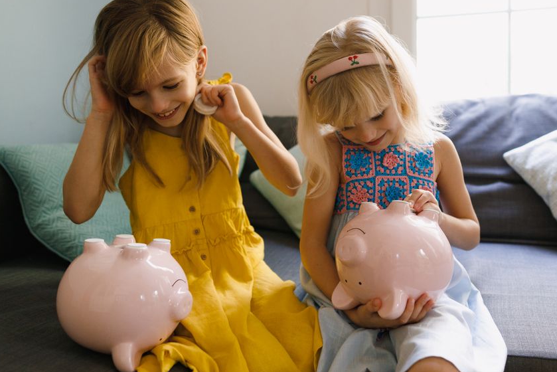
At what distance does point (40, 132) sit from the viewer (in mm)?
2054

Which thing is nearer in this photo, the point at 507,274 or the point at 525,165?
the point at 507,274

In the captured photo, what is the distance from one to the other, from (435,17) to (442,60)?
0.57 feet

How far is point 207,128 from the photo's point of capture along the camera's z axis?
1.32 meters

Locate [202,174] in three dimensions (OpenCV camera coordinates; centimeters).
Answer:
(-17, -3, 129)

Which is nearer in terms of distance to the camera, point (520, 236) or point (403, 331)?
point (403, 331)

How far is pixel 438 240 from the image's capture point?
97 centimetres

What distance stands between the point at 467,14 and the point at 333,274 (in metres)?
1.56

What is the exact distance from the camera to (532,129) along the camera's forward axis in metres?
1.87

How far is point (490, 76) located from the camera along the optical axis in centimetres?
232

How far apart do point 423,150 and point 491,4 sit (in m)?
1.32

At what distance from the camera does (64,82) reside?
215cm

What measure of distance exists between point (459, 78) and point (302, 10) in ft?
2.32

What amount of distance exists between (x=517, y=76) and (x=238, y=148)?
1126 millimetres

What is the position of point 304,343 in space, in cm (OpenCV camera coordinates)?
(5, 29, 109)

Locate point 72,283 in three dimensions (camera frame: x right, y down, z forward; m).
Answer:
(-0.34, 0.16, 0.97)

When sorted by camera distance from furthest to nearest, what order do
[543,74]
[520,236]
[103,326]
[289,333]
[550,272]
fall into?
[543,74]
[520,236]
[550,272]
[289,333]
[103,326]

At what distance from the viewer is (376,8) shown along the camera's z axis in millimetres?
2367

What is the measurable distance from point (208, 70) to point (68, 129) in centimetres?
74

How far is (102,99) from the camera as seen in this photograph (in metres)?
1.24

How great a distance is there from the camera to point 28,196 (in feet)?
5.32

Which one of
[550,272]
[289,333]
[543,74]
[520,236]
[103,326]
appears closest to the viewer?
[103,326]

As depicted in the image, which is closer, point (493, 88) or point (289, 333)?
point (289, 333)
